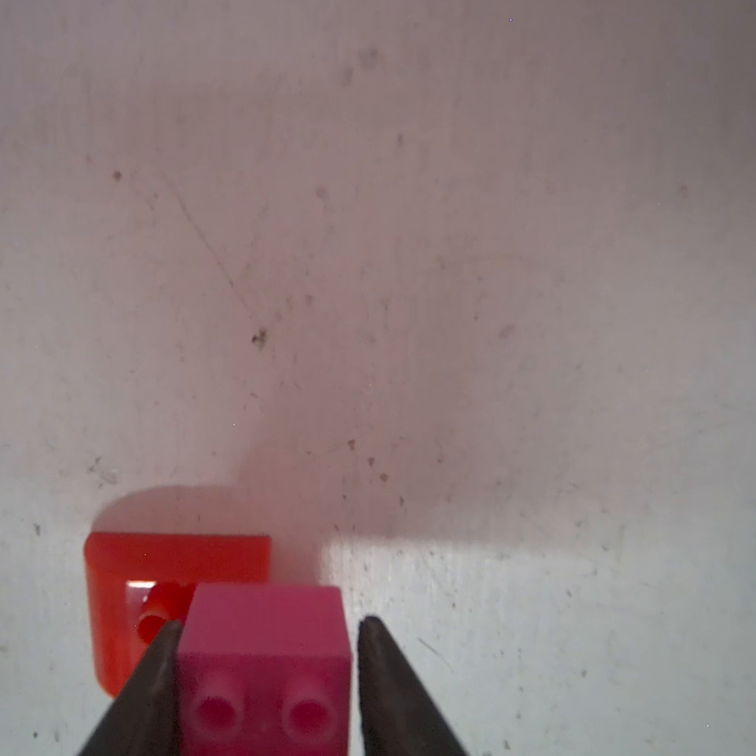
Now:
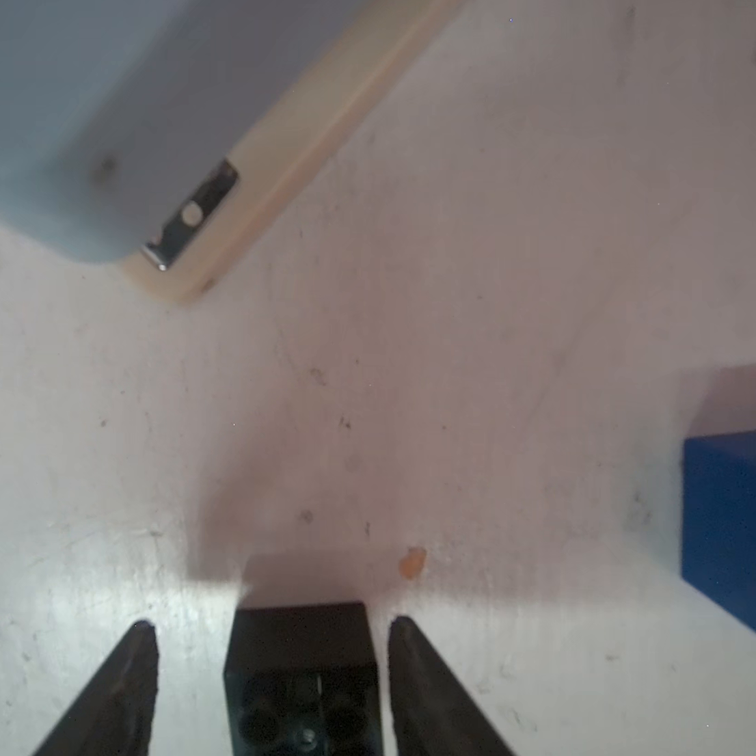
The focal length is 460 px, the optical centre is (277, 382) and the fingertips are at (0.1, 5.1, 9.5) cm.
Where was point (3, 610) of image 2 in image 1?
[597, 497]
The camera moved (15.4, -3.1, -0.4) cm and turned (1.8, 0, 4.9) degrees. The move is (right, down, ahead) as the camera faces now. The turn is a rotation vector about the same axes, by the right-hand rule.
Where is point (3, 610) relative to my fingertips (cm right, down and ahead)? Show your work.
In image 1: (597, 497)
Lens distortion: small
Corrected for the turn = (597, 497) rotated by (-1.8, 0, -4.9) degrees = (609, 484)
Parallax in x = 609 - 3 = 606 px
Pixels from centre = 609 - 277 = 332 px
Depth = (focal length · move right - pixels from centre · move ahead) / parallax = (460 · 15.4 - 332 · (-0.4)) / 606 = (7084 - (-132.8)) / 606 = 7216.8 / 606 = 11.9 cm
Right of the camera ≈ -7.1 cm
Down from the camera ≈ 5.5 cm
From the fingertips = (right, down, depth) - fingertips = (-7.1, 5.5, 11.9) - (0.1, 5.1, 9.5) = (-7.2, 0.4, 2.4) cm
Between the fingers? no
